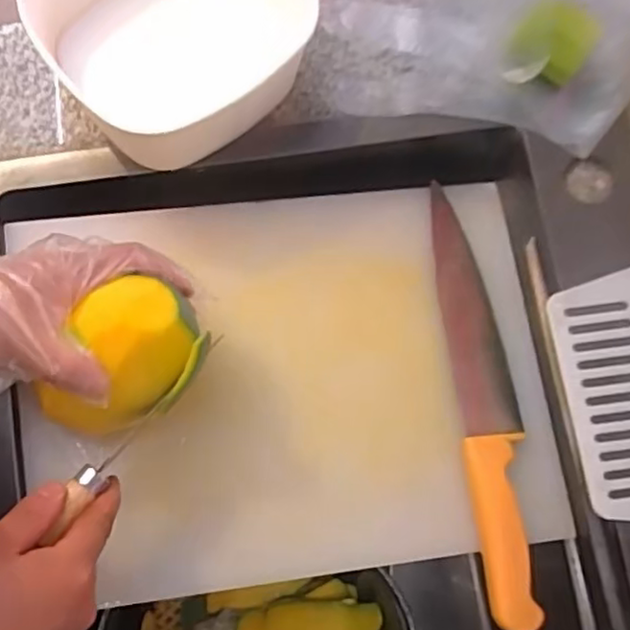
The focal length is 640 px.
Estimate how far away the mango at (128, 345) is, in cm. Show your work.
Edge pixels: (159, 278), (81, 434)
Physical size ≈ 10.1 cm
Size in pixels = √((159 − 81)² + (434 − 278)²) = 174 px
Depth = focal length × physical size ÷ size in pixels = 640 × 10.1 ÷ 174 = 37.1 cm
